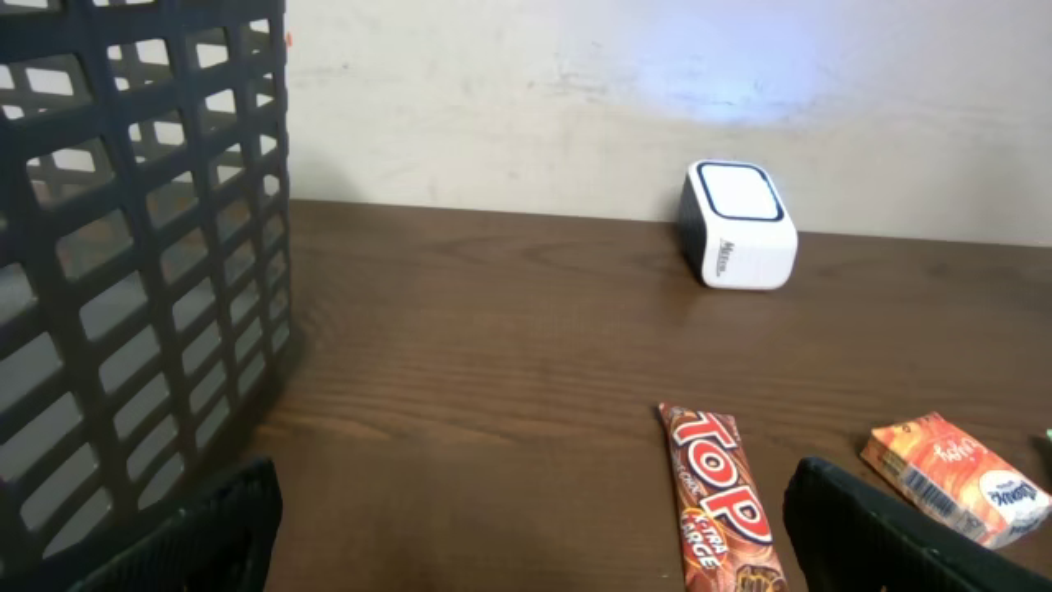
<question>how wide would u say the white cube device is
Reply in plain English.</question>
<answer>4.4 inches or so.</answer>
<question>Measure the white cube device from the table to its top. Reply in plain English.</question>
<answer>Its top is 3.3 inches up.</answer>
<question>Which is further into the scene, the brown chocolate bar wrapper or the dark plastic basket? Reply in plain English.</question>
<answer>The brown chocolate bar wrapper lies farther out.</answer>
